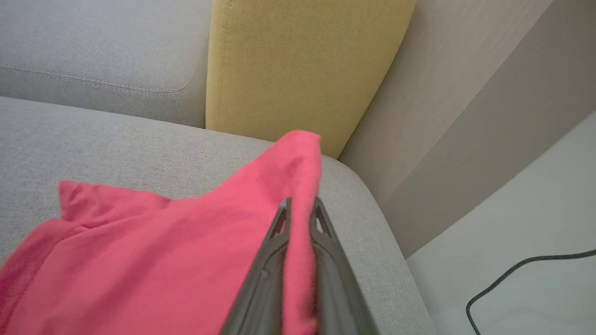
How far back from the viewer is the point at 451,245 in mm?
519

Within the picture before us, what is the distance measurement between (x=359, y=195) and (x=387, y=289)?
0.510 feet

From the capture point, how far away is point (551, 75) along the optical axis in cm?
27.7

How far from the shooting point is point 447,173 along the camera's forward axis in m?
0.384

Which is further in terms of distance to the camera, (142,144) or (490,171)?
(490,171)

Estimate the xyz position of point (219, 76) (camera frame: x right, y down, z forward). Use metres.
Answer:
(-0.135, -0.187, 0.389)

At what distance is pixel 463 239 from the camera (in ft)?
1.652

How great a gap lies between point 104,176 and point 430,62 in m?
0.454

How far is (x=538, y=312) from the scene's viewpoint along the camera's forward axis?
1.218 feet

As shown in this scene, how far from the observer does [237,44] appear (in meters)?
0.343

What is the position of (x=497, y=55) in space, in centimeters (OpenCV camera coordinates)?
(23.8, -15.6, 26.3)

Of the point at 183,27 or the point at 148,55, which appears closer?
the point at 148,55

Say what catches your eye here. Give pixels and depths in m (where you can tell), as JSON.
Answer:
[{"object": "beige wall panel", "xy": [442, 93], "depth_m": 0.330}, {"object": "black cable", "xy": [510, 271]}]

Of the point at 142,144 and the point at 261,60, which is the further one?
the point at 261,60

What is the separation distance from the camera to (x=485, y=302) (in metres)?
0.448

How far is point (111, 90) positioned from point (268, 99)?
0.278 m

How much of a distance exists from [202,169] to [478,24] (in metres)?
0.396

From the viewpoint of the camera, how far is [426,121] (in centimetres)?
35.3
